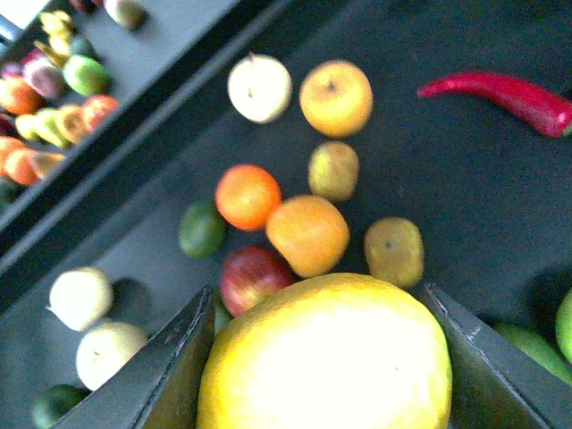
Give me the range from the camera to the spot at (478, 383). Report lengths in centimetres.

7.2

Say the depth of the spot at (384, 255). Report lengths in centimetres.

34.1

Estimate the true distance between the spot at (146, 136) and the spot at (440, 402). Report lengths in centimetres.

57.0

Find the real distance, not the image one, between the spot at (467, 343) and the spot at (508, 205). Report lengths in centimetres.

32.9

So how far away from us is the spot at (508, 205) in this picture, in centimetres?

34.6

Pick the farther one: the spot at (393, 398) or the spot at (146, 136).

spot at (146, 136)

